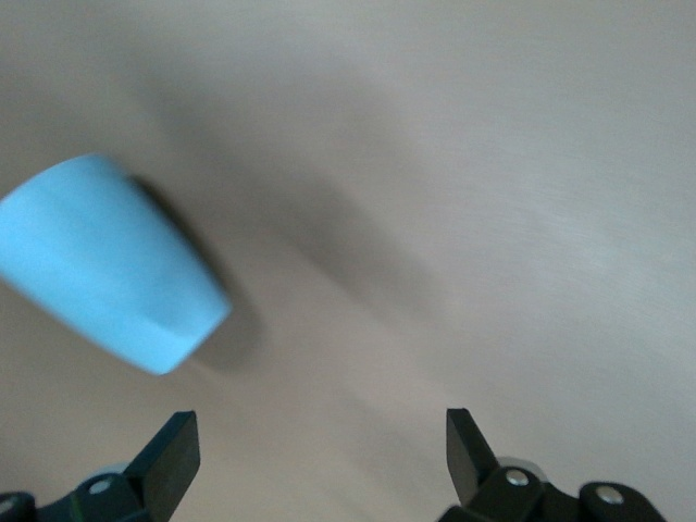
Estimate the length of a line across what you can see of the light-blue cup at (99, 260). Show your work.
Real size ≈ 10.5 cm
Opposite edges: (23, 184), (190, 351)
Apparent size = √((190 − 23)² + (351 − 184)²) = 236 px
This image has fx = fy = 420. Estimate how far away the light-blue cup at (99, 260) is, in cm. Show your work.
Distance = focal length × real size / apparent size = 420 × 10.5 / 236 = 18.7 cm
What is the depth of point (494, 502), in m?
0.094
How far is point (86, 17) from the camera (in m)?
0.230
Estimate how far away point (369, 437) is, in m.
0.271
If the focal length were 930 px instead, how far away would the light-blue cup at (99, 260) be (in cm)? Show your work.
Distance = focal length × real size / apparent size = 930 × 10.5 / 236 = 41.4 cm
